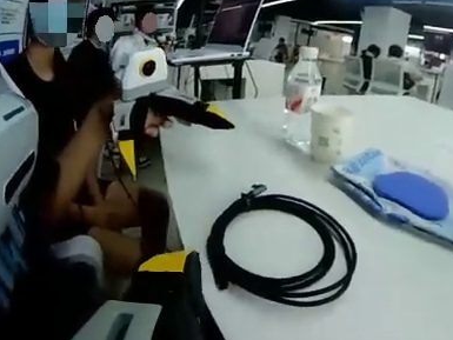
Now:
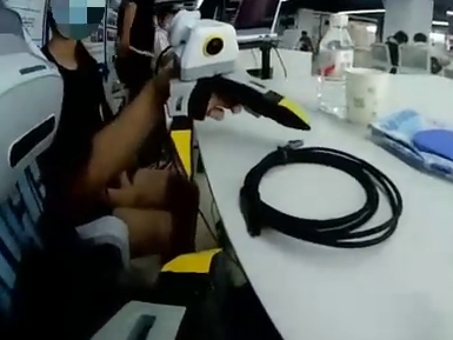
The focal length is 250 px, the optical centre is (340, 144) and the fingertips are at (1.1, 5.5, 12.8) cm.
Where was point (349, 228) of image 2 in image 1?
[306, 285]
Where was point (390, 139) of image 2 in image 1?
[350, 184]
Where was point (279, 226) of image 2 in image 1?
[243, 283]
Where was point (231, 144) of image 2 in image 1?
[196, 176]
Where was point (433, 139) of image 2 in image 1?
[394, 184]
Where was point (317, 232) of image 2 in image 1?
[277, 289]
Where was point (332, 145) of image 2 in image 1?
[293, 191]
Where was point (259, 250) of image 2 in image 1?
[226, 303]
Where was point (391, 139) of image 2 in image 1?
[351, 184]
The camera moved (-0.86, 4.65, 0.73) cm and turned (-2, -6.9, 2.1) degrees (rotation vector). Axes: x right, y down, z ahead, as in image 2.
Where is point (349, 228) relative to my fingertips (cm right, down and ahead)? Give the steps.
In image 1: (306, 285)
Lens distortion: too large to triangulate
Depth by eye ≈ 17.4 cm
Right of the camera ≈ 0.7 cm
Down from the camera ≈ 6.1 cm
From the fingertips = (right, down, depth) − fingertips = (0.7, 6.1, 17.4) − (1.1, 5.5, 12.8) = (-0.4, 0.6, 4.6) cm
Would the fingertips close on that exact spot? no
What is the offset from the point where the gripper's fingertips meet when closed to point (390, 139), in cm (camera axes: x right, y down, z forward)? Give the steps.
In image 1: (350, 184)
Lens distortion: small
With the camera's turn undone = (350, 184) rotated by (2, 6.9, -2.1) degrees = (382, 175)
Parallax in y = 175 − 139 = 36 px
Pixels from centre = 175 − 144 = 31 px
Depth = (focal length × move down − pixels from centre × move ahead) / parallax = (250 × 4.65 − 31 × 0.73) / 36 = (1162.5 − 22.63) / 36 = 1139.87 / 36 = 31.7 cm
Right of the camera = (x − centre x) × depth / focal length = (390 − 340) × 31.7 / 250 = 6.3 cm
Down from the camera = (y − centre y) × depth / focal length = (139 − 144) × 31.7 / 250 = -0.6 cm
From the fingertips = (right, down, depth) − fingertips = (6.3, -0.6, 31.7) − (1.1, 5.5, 12.8) = (5.2, -6.1, 18.9) cm
Would the fingertips close on that exact spot? no
